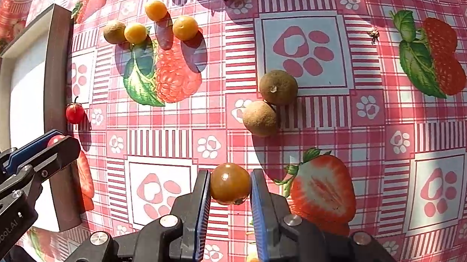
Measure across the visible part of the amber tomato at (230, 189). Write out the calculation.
Real span ≈ 2.2 cm
Endpoints: (230, 162), (230, 204)
Span in the image = 204 - 162 = 42 px
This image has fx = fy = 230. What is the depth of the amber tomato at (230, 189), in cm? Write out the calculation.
Depth = focal length × real span / span in the image = 230 × 2.2 / 42 = 12.0 cm
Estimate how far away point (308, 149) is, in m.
0.166
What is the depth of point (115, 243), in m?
0.065
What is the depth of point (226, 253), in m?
0.174
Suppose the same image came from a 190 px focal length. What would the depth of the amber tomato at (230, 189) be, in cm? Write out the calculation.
Depth = focal length × real span / span in the image = 190 × 2.2 / 42 = 10.0 cm
